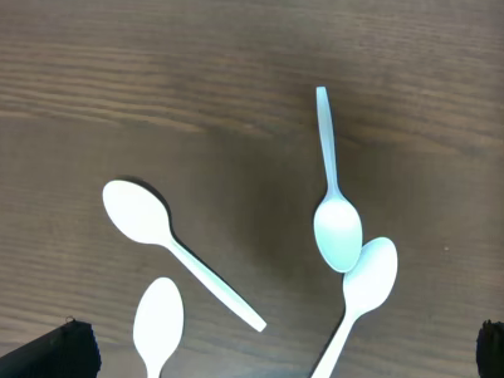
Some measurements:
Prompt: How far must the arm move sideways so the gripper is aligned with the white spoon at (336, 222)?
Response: Right by 4.2 centimetres

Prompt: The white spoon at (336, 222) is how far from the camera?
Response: 31.9 centimetres

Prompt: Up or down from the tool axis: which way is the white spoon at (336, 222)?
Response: Down

